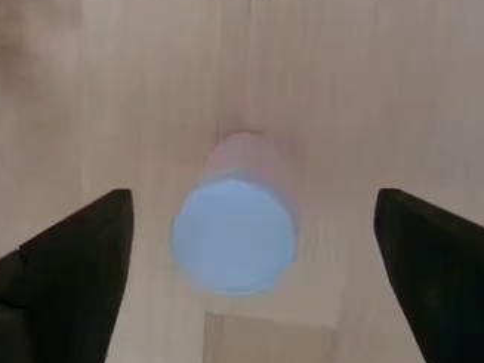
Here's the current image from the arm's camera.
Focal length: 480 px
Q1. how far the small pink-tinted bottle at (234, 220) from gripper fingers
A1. roughly 0.5cm

